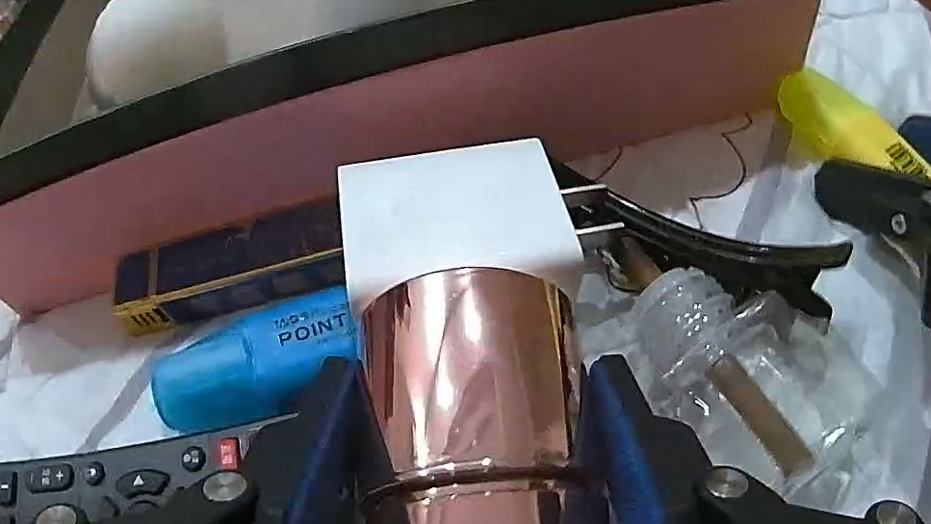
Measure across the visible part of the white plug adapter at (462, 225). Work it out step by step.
Real size ~ 4.8 cm
Edge pixels: (342, 238), (568, 214)
Apparent size = sqrt((568 - 342)**2 + (238 - 214)**2) = 227 px
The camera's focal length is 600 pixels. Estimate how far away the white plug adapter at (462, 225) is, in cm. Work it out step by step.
Depth = focal length * real size / apparent size = 600 * 4.8 / 227 = 12.7 cm
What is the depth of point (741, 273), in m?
0.123
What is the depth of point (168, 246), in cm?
15.5
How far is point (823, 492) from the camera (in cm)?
10.4
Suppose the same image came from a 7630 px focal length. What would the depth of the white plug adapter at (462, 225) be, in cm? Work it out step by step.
Depth = focal length * real size / apparent size = 7630 * 4.8 / 227 = 161.3 cm
